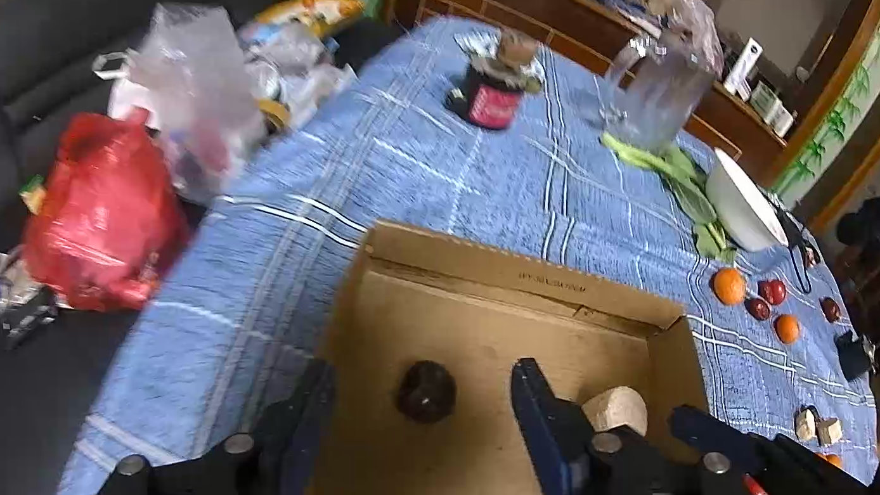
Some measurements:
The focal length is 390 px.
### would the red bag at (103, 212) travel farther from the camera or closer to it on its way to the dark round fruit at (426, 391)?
closer

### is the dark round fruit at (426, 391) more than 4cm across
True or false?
false

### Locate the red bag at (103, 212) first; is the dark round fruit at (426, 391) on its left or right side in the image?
right

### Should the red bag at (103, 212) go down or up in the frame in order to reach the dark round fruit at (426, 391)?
down

